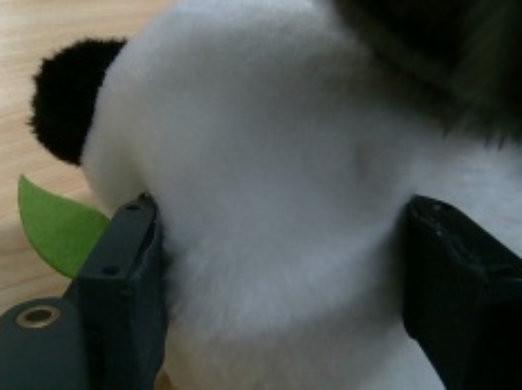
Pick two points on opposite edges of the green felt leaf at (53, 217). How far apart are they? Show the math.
True size ≈ 2.0 cm
Edge pixels: (35, 248), (65, 198)
Size in the image = √((65 - 35)² + (248 - 198)²) = 58 px
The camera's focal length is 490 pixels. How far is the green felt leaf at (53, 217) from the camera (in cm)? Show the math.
Distance = focal length · true size / size in the image = 490 · 2.0 / 58 = 16.9 cm
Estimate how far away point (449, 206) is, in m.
0.090
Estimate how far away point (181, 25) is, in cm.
9.0
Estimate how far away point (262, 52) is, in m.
0.086
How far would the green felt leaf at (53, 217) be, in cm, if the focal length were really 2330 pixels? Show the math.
Distance = focal length · true size / size in the image = 2330 · 2.0 / 58 = 80.3 cm
